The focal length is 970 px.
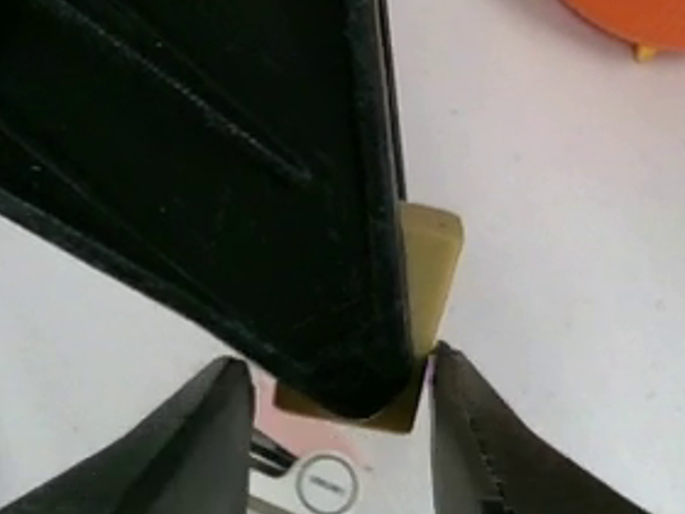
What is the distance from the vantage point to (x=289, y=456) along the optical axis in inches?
13.21

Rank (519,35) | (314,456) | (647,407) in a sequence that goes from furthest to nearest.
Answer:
(519,35) > (647,407) > (314,456)

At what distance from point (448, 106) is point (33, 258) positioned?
18.7cm

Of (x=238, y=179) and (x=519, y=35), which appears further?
(x=519, y=35)

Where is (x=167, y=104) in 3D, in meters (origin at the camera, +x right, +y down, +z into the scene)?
(-0.021, -0.018, 0.117)

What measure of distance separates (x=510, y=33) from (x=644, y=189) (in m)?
0.10

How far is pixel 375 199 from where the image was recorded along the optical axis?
122 millimetres

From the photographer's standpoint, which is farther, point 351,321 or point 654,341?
point 654,341

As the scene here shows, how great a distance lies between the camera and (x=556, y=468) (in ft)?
0.31

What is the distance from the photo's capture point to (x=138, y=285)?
0.406 feet

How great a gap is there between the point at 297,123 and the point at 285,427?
23.5cm

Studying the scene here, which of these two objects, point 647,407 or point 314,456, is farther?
point 647,407

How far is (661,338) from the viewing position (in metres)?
0.40

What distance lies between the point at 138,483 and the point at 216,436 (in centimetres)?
2.4

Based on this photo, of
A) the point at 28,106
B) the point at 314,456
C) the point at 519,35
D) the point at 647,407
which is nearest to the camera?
the point at 28,106

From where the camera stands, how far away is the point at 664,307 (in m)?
0.41

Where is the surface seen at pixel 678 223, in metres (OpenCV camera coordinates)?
(0.151, -0.015, 0.427)

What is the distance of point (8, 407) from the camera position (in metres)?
0.35

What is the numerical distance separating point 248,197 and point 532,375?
28.5 centimetres

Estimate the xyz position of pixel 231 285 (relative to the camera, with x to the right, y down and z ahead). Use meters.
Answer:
(-0.014, 0.004, 0.127)

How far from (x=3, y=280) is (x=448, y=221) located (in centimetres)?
26.7

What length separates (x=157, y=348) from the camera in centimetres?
36.5

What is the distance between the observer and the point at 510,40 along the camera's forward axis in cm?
44.9
